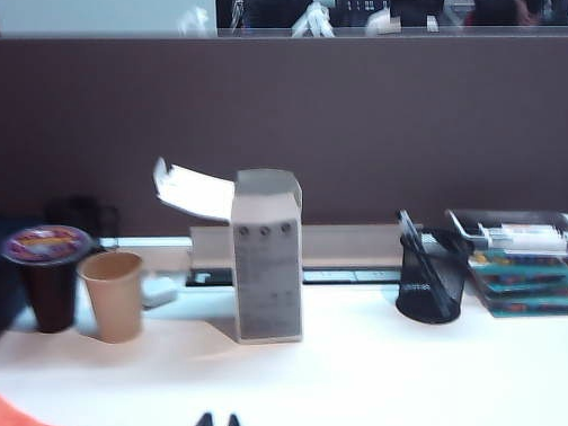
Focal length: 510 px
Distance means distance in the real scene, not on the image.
Measured point to point, the point at (127, 171) and the point at (324, 49) are 34.9 centimeters apart.
The distance between the lens and the point at (127, 171) is 79.5 centimeters.
The picture puts the point at (498, 156) at a depth of 80.0 centimeters.
The estimated depth of the point at (324, 49) from the camera is 73.2 centimeters.
Checking the point at (239, 299) against the point at (345, 108), the one with less depth is the point at (239, 299).
The point at (525, 206) lies at a distance from the point at (239, 299) of about 51.9 centimeters.
The picture puts the point at (336, 96) at a depth of 75.7 centimeters.
The distance from the camera to the point at (525, 206) comes out to 83.8 centimeters.
